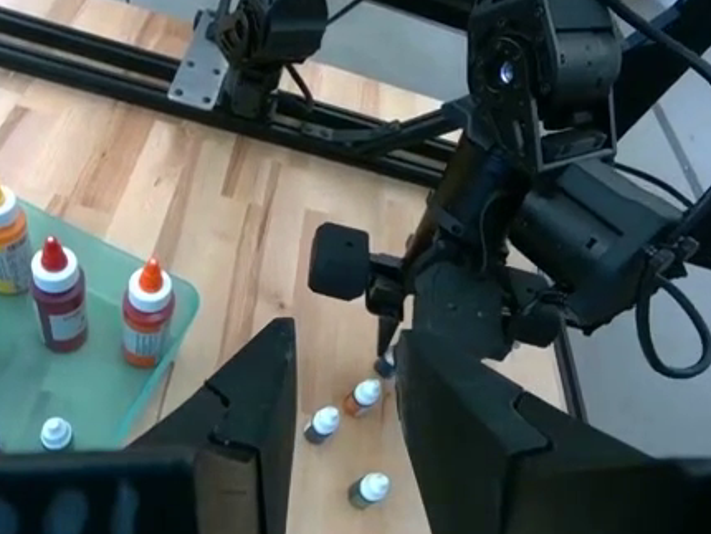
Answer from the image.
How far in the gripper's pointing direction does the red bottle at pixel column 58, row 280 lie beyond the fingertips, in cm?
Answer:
21 cm
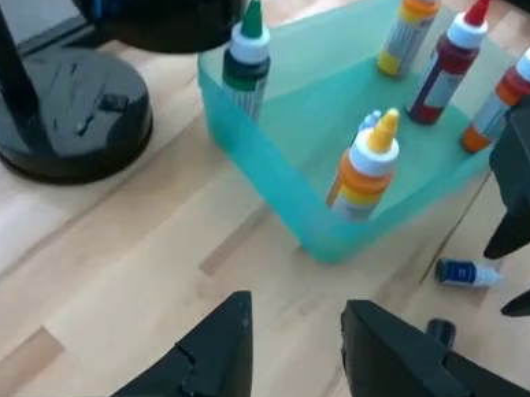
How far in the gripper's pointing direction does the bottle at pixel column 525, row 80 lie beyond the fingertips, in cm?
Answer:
26 cm
